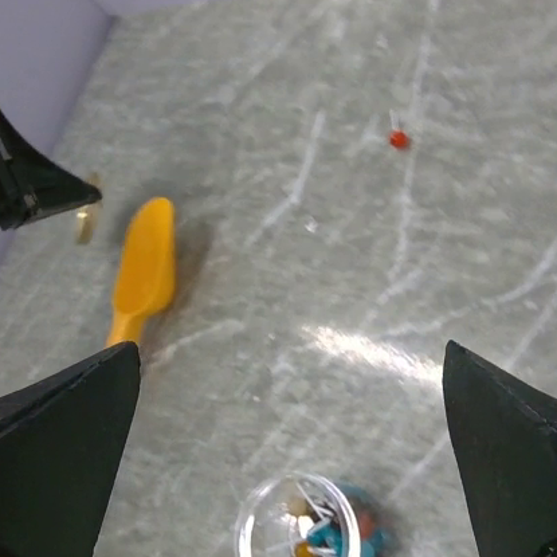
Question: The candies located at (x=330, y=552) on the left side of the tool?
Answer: Nope.

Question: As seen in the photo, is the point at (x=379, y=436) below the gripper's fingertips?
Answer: Yep.

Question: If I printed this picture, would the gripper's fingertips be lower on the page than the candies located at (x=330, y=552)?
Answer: Nope.

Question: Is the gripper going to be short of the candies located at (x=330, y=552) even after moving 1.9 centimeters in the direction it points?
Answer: Nope.

